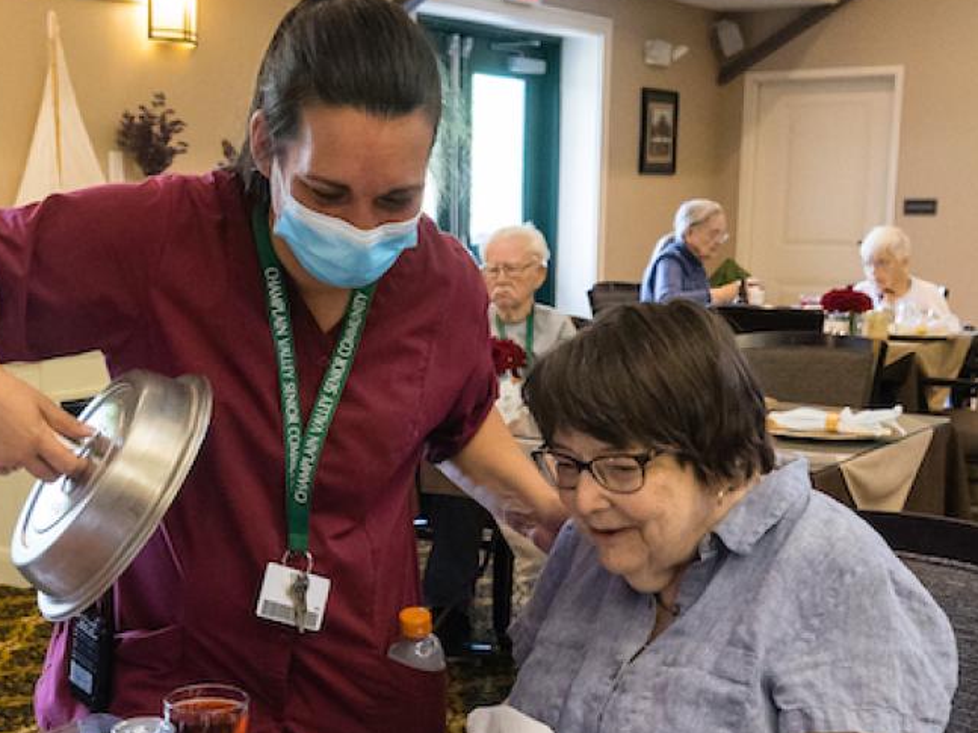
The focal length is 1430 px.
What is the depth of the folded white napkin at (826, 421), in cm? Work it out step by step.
Endpoints: (767, 422), (901, 423)
True span ≈ 37.3 cm
Span in the image = sqrt((901 - 767)^2 + (423 - 422)^2) = 134 px
Distance from the camera = focal length * true span / span in the image = 1430 * 37.3 / 134 = 398.1 cm
